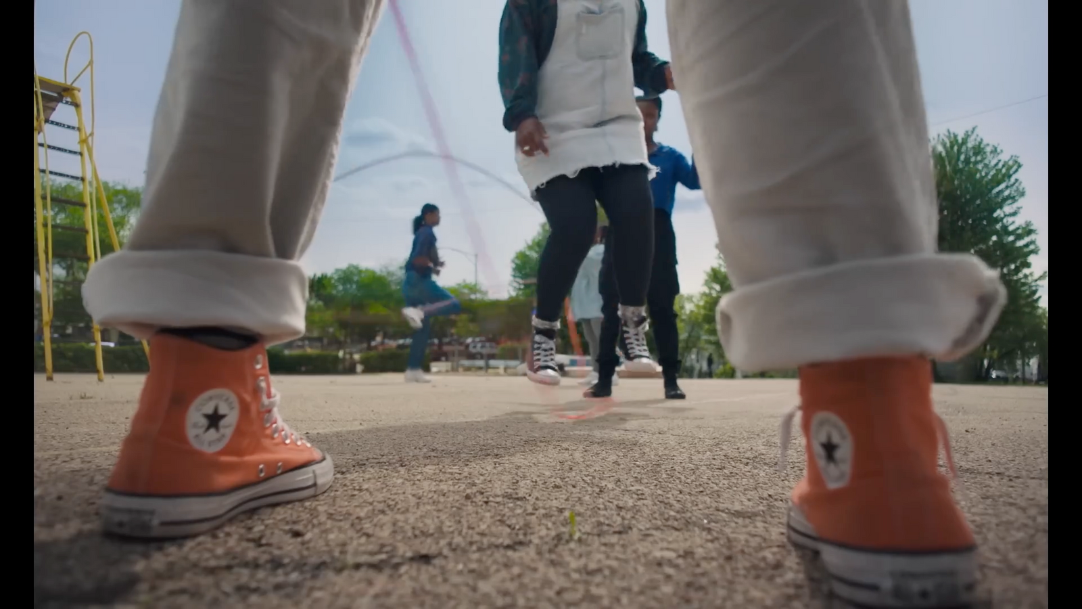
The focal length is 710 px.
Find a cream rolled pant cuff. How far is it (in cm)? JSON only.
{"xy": [861, 312], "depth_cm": 46.5}
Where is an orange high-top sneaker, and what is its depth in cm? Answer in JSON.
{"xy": [205, 444], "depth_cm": 57.5}
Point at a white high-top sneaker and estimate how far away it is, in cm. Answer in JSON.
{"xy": [636, 340], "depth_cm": 194.0}
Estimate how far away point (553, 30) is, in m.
1.638
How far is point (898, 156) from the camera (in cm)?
49.4
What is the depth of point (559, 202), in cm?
156.3
